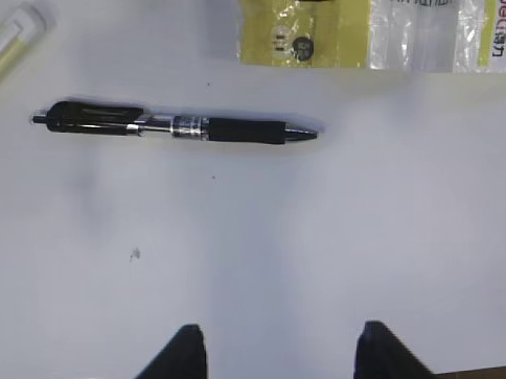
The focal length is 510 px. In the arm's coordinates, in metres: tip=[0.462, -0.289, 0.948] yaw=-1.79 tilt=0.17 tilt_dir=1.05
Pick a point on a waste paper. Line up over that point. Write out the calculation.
Waste paper: at (380, 31)
Going straight down, the gripper lands at: (320, 172)
Error right in the image ≈ 0.024 m
Error up in the image ≈ 0.067 m
Image right, in the arm's axes = (cos(yaw), sin(yaw)) = (cos(-1.79), sin(-1.79)) = (-0.217, -0.976)
Image up, in the arm's axes = (-sin(yaw), cos(yaw)) = (0.976, -0.217)
Move = error right * image right + error up * image up = 0.024 * (-0.217, -0.976) + 0.067 * (0.976, -0.217) = (0.060, -0.038) m
Goal = tip + move = (0.462, -0.289) + (0.060, -0.038) = (0.522, -0.327) m
Length of the move = sqrt(0.060^2 + (-0.038)^2) = 0.071 m
Lined up already (within 0.02 m)? 0.071 >= 0.02, so no
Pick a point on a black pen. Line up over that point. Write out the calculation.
Black pen: at (177, 125)
Going straight down, the gripper lands at: (320, 172)
Error right in the image ≈ -0.072 m
Error up in the image ≈ 0.023 m
Image right, in the arm's axes = (cos(yaw), sin(yaw)) = (cos(-1.79), sin(-1.79)) = (-0.217, -0.976)
Image up, in the arm's axes = (-sin(yaw), cos(yaw)) = (0.976, -0.217)
Move = error right * image right + error up * image up = -0.072 * (-0.217, -0.976) + 0.023 * (0.976, -0.217) = (0.038, 0.065) m
Goal = tip + move = (0.462, -0.289) + (0.038, 0.065) = (0.500, -0.224) m
Length of the move = sqrt(0.038^2 + 0.065^2) = 0.075 m
Lined up already (within 0.02 m)? 0.075 >= 0.02, so no
